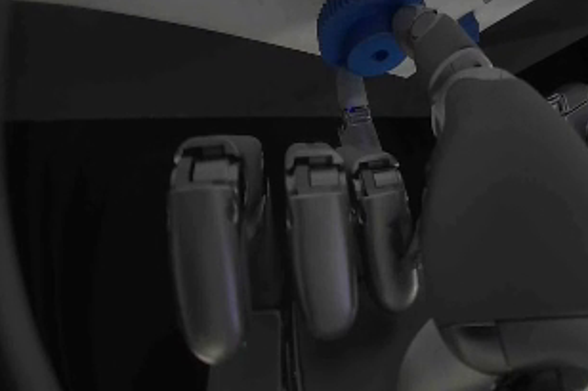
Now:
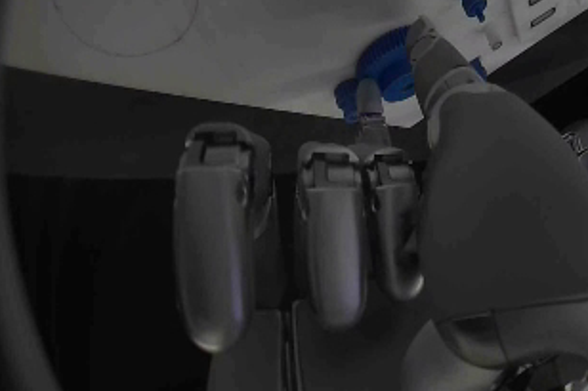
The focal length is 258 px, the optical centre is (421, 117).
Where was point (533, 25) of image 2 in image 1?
out of view
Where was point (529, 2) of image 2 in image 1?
out of view
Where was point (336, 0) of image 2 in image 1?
out of view
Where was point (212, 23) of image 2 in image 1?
out of view
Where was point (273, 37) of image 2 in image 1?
out of view
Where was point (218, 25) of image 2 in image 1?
out of view
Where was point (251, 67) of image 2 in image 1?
[268, 3]
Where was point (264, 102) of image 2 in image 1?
[276, 38]
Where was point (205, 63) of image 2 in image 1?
out of view
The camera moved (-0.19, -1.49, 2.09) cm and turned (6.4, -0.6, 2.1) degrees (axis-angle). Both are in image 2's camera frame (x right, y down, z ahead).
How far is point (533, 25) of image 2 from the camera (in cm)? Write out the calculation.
Same point in image 1: out of view, so can't triangulate
Depth ≈ 20.9 cm
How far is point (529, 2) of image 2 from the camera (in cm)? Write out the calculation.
Same point in image 1: out of view, so can't triangulate
Depth ≈ 17.2 cm
